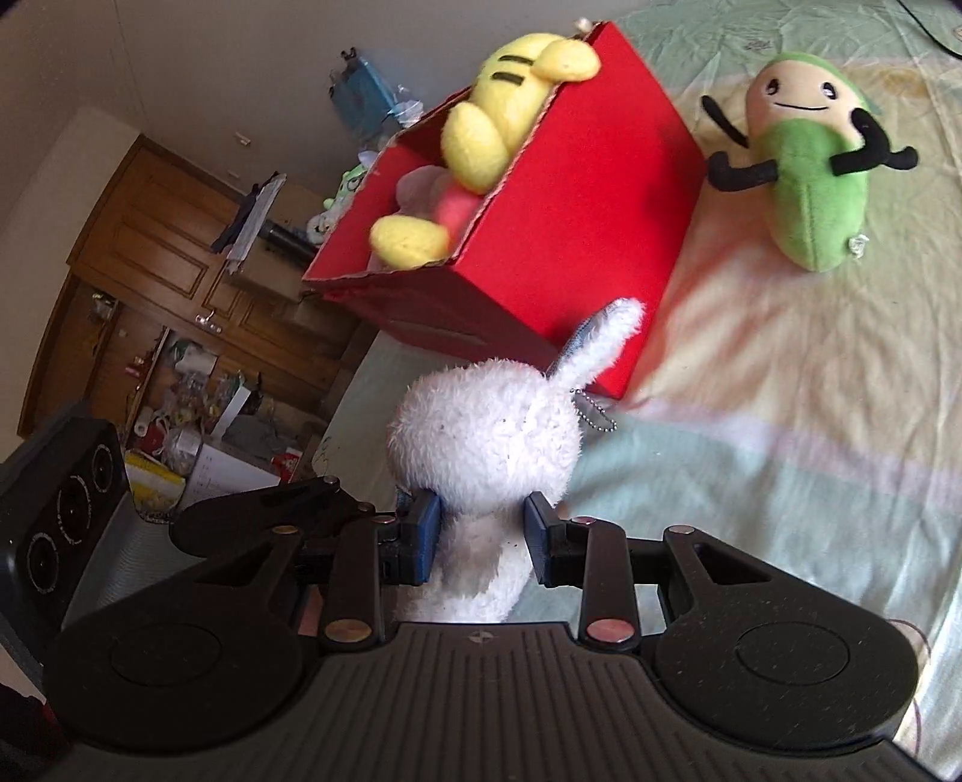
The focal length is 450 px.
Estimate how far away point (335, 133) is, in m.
1.133
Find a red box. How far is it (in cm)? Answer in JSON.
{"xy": [586, 218], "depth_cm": 18.8}
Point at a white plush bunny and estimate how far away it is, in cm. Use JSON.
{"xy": [486, 435], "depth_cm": 12.9}
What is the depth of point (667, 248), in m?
0.231
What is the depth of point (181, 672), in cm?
4.0
